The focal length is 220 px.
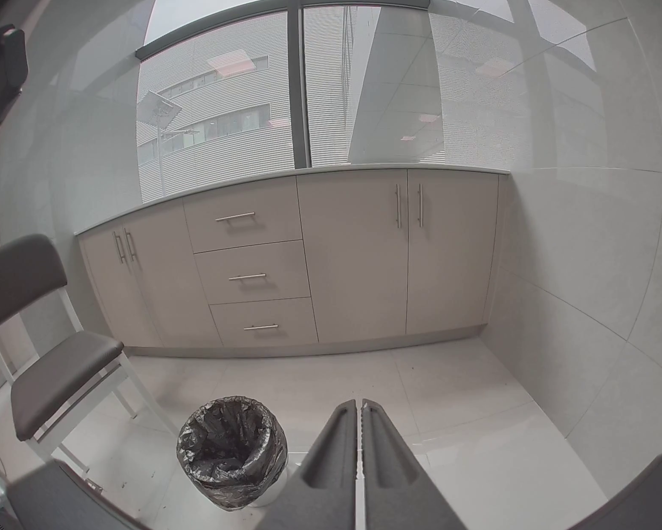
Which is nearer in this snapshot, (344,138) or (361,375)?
(361,375)

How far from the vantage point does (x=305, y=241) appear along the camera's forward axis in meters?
0.78

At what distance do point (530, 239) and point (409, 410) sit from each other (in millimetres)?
741

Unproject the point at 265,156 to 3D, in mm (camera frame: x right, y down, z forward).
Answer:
(-387, -631, 1217)

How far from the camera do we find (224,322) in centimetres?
89.6

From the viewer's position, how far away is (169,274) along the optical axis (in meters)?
0.84

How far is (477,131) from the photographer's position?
80.5 centimetres

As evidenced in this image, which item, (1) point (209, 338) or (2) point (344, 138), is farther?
(2) point (344, 138)

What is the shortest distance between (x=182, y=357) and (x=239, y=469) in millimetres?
1004

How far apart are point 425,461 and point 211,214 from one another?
1.07 meters

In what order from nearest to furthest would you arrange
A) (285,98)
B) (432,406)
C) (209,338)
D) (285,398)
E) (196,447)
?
1. (196,447)
2. (432,406)
3. (285,398)
4. (209,338)
5. (285,98)

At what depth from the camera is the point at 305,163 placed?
43.99 inches

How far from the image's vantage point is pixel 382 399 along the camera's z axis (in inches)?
27.93

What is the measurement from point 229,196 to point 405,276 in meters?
0.70

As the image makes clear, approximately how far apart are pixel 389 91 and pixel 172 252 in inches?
52.08

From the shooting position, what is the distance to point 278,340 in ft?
3.00

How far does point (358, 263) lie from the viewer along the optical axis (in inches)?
31.53

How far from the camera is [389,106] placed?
1045 mm

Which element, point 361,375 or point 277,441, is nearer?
point 277,441

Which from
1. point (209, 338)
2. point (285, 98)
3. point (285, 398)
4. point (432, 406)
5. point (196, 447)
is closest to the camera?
point (196, 447)

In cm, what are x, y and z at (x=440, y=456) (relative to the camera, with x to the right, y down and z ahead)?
(30.8, 55.2, 45.1)

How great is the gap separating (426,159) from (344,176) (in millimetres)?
700

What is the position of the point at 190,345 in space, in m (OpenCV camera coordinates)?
(-0.692, 0.372, 0.941)
